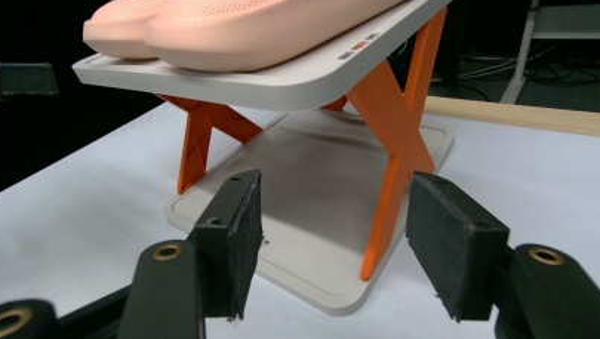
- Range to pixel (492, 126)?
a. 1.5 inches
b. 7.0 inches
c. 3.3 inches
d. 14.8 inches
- d
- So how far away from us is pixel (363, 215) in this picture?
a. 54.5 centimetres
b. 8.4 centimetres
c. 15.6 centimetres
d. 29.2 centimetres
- d
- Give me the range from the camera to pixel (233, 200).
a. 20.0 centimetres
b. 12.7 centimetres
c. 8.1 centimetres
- c
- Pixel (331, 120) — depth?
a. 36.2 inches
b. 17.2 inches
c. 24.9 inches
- b
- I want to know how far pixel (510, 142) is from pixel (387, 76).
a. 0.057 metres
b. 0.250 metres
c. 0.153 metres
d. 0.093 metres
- b
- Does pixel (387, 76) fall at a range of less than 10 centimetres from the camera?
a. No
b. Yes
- a
